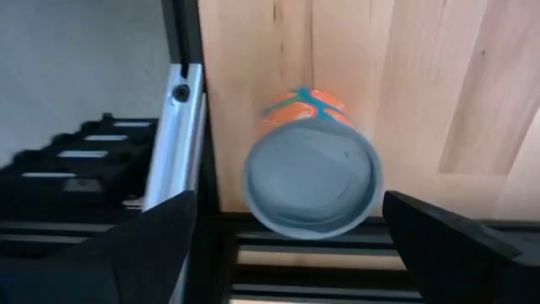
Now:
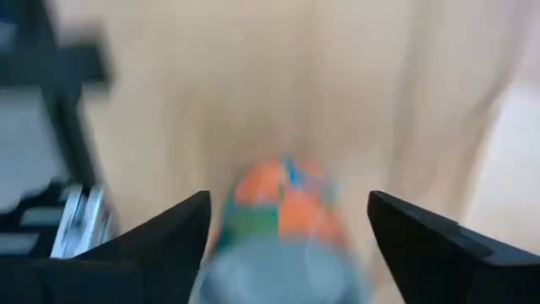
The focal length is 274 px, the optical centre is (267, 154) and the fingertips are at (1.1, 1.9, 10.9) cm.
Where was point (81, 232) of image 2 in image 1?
[185, 100]
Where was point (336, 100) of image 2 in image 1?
out of view
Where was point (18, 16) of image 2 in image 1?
out of view
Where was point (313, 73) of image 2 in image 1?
out of view
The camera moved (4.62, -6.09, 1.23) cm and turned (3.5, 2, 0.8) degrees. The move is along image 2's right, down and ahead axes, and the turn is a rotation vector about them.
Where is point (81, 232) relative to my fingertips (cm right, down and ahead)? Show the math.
Same point in image 1: (185, 100)
Lens distortion: small
With the camera's turn undone = (185, 100) rotated by (-3.5, -2, -0.8) degrees = (175, 118)
Shift in y = 118 - 232 = -114 px
Pixels from centre = 118 - 154 = -36 px
Depth = (focal length * move down - pixels from centre * move ahead) / shift = (274 * (-6.09) - (-36) * 1.23) / (-114) = (-1668.66 - (-44.28)) / (-114) = -1624.38 / (-114) = 14.2 cm
Right of the camera ≈ -9.8 cm
Down from the camera ≈ 4.2 cm
From the fingertips = (right, down, depth) - fingertips = (-9.8, 4.2, 14.2) - (1.1, 1.9, 10.9) = (-10.9, 2.3, 3.3) cm
If I closed now, would that point be between the fingertips? no
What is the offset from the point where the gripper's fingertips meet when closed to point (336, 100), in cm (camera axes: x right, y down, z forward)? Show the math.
Same point in image 1: out of view, so can't triangulate
Estimated depth ≈ 12.4 cm
Right of the camera = (x - centre x) * depth / focal length = (336 - 267) * 12.4 / 274 = 3.1 cm
Down from the camera = (y - centre y) * depth / focal length = (100 - 154) * 12.4 / 274 = -2.4 cm
From the fingertips = (right, down, depth) - fingertips = (3.1, -2.4, 12.4) - (1.1, 1.9, 10.9) = (2.0, -4.3, 1.5) cm
If I closed now, would that point be between the fingertips? no
